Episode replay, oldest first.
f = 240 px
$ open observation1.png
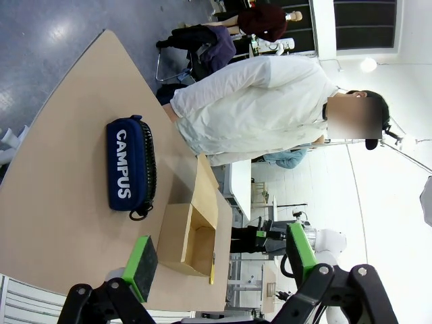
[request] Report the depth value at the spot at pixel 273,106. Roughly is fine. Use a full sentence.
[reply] In this image, the depth of the spot at pixel 273,106 is roughly 0.9 m.
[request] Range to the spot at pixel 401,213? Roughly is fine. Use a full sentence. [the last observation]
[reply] The photo places the spot at pixel 401,213 at a depth of 3.6 m.
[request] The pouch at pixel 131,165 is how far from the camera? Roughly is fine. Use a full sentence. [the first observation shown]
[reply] The range from the camera to the pouch at pixel 131,165 is 0.5 m.
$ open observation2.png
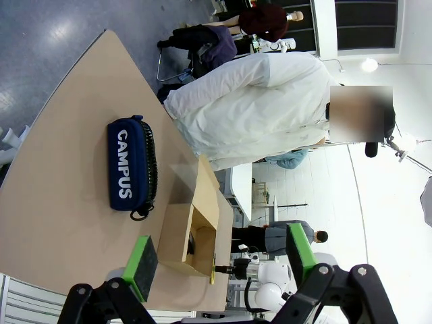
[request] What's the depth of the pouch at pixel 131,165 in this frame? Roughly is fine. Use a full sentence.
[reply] The distance between the lens and the pouch at pixel 131,165 is 0.5 m.
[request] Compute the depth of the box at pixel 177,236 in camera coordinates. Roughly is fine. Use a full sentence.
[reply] The range from the camera to the box at pixel 177,236 is 0.7 m.
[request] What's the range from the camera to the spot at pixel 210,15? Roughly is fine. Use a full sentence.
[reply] In this image, the depth of the spot at pixel 210,15 is roughly 4.3 m.
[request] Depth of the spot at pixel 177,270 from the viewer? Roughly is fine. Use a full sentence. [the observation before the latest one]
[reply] Along the camera's viewing axis, the spot at pixel 177,270 is 0.7 m out.
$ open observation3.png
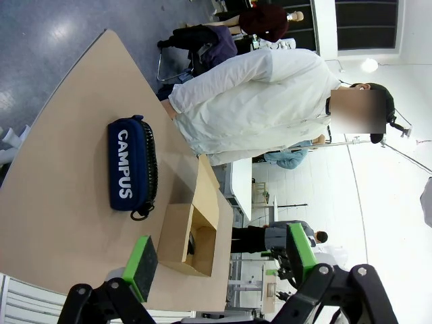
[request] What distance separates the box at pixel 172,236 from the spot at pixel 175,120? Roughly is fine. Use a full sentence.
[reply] Taking depth into account, the box at pixel 172,236 and the spot at pixel 175,120 are 0.5 m apart.
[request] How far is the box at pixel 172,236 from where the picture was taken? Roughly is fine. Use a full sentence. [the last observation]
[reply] Looking through the camera, the box at pixel 172,236 is about 0.7 m away.
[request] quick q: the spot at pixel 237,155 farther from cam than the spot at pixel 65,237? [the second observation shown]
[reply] Yep.
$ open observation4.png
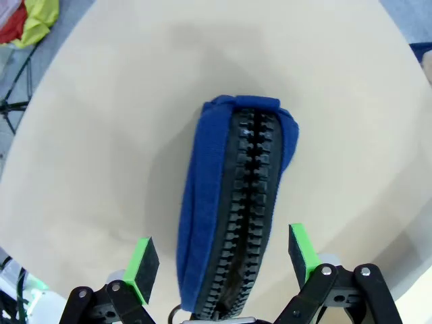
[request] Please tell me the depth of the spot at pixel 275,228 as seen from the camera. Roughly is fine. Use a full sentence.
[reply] As far as I can tell, the spot at pixel 275,228 is 0.3 m from the camera.
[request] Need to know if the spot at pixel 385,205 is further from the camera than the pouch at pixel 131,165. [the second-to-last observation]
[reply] Yep.
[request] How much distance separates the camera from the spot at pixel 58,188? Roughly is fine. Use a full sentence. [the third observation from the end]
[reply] The z-distance from the camera to the spot at pixel 58,188 is 0.4 m.
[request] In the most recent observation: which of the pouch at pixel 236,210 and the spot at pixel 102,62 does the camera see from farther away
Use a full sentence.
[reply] Of the pouch at pixel 236,210 and the spot at pixel 102,62, the one sitting further away is the spot at pixel 102,62.
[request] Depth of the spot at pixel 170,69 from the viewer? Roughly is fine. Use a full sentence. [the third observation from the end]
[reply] The spot at pixel 170,69 has a depth from the camera of 2.6 m.
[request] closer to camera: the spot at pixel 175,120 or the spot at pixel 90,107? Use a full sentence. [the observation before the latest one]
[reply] Of the spot at pixel 175,120 and the spot at pixel 90,107, the shallower in depth is the spot at pixel 90,107.
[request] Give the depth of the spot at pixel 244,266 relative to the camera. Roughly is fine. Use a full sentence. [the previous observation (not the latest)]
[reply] The spot at pixel 244,266 lies at roughly 4.0 m from the camera.
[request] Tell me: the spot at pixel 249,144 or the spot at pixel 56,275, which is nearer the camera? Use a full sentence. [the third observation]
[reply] Checking the spot at pixel 249,144 against the spot at pixel 56,275, the one with less depth is the spot at pixel 56,275.
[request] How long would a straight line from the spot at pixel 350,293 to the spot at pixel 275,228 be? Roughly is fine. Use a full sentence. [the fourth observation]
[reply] The vector from the spot at pixel 350,293 to the spot at pixel 275,228 has a length of 0.2 m.
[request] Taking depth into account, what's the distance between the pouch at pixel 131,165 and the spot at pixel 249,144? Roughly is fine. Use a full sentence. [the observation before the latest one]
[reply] Taking depth into account, the pouch at pixel 131,165 and the spot at pixel 249,144 are 0.6 m apart.
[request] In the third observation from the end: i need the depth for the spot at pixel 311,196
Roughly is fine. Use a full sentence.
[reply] The depth at the spot at pixel 311,196 is 4.4 m.
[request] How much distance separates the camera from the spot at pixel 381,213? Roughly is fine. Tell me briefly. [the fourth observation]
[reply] The depth of the spot at pixel 381,213 is 0.3 m.
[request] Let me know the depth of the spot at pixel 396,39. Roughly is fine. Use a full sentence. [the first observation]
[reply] The spot at pixel 396,39 lies at roughly 3.9 m from the camera.
